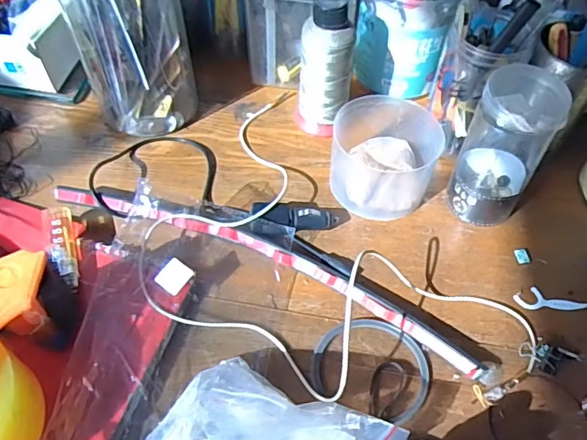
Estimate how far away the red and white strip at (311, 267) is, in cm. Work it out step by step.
Edges: (63, 187), (496, 375)
Physical size ≈ 38.4 cm
Apparent size = √((496 - 63)² + (375 - 187)²) = 472 px
Focal length ≈ 500 px
Distance from the camera = focal length · physical size / apparent size = 500 · 38.4 / 472 = 40.7 cm
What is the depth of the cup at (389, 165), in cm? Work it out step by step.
Edges: (385, 96), (385, 222)
Physical size ≈ 11.5 cm
Apparent size = 222 - 96 = 126 px
Distance from the camera = focal length · physical size / apparent size = 500 · 11.5 / 126 = 45.6 cm
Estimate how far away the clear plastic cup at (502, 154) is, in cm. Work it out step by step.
Edges: (538, 67), (476, 226)
Physical size ≈ 14.5 cm
Apparent size = √((538 - 476)² + (226 - 67)²) = 171 px
Distance from the camera = focal length · physical size / apparent size = 500 · 14.5 / 171 = 42.4 cm
